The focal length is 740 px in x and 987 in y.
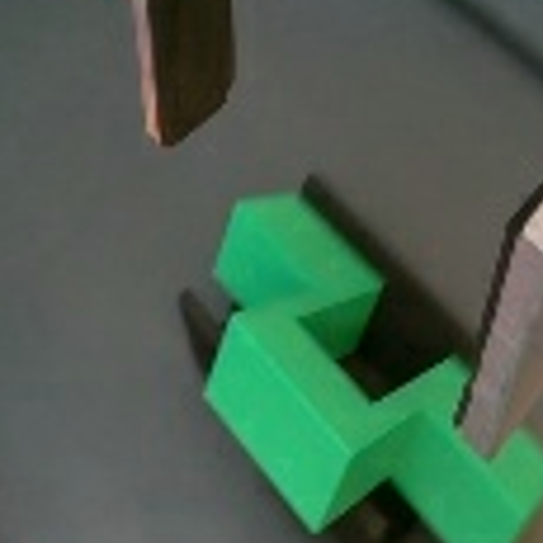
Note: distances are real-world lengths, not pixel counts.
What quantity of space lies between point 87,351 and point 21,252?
2.53 inches

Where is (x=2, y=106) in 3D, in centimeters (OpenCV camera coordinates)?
(-16.1, -7.3, 45.6)

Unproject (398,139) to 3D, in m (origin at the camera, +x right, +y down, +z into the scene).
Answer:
(0.071, -0.054, 0.420)

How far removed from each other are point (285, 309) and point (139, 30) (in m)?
0.149

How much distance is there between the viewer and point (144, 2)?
15.0cm

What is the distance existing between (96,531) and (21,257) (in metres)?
0.131

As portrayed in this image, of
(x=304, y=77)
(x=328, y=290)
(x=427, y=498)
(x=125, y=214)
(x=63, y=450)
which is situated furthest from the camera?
(x=304, y=77)

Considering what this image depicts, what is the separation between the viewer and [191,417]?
36.0cm

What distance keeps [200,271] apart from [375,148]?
0.362 ft

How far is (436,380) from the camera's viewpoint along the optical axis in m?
0.308

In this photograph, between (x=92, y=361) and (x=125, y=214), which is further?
(x=125, y=214)

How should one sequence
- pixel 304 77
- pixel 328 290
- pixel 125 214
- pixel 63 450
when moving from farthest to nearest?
pixel 304 77
pixel 125 214
pixel 63 450
pixel 328 290

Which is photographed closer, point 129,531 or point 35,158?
point 129,531

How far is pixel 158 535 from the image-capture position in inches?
13.26

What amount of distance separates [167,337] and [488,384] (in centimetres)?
27.2

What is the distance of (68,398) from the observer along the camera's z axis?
370 mm

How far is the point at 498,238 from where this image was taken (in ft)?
1.276

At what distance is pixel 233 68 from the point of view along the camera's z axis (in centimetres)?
17.1

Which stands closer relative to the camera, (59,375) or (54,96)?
(59,375)

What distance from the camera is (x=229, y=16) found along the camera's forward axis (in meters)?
0.164

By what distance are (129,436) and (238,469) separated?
56 mm

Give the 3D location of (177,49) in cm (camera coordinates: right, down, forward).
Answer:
(-1.9, -3.4, 15.8)

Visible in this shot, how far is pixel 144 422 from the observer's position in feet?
1.186
